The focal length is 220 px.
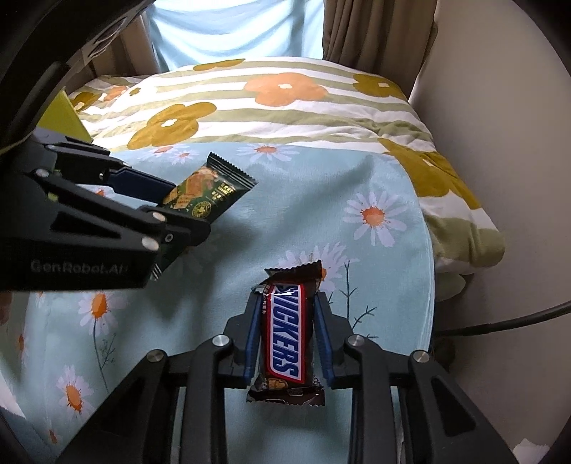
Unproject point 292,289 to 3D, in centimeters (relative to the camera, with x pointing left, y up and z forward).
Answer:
(-0.4, -2.4, 11.2)

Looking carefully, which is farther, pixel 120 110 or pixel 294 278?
pixel 120 110

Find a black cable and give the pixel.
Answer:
[508,324]

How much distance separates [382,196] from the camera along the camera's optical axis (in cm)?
17.2

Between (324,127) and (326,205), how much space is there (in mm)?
445

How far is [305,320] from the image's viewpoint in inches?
4.07

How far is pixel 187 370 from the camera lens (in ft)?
0.20

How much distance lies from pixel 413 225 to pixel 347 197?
0.194 feet

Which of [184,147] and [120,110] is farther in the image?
[120,110]

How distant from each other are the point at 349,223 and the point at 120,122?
94.6cm

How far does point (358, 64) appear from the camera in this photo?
2.615 ft

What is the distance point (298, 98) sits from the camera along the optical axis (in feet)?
1.90

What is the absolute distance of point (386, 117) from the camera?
0.54 metres

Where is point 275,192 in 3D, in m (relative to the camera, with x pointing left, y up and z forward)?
(0.007, 0.041, 0.175)

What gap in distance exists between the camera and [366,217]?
166 millimetres

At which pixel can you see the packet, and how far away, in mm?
(206, 191), 129 mm

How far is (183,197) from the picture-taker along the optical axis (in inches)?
5.13

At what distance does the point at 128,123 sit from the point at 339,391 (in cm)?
94.4
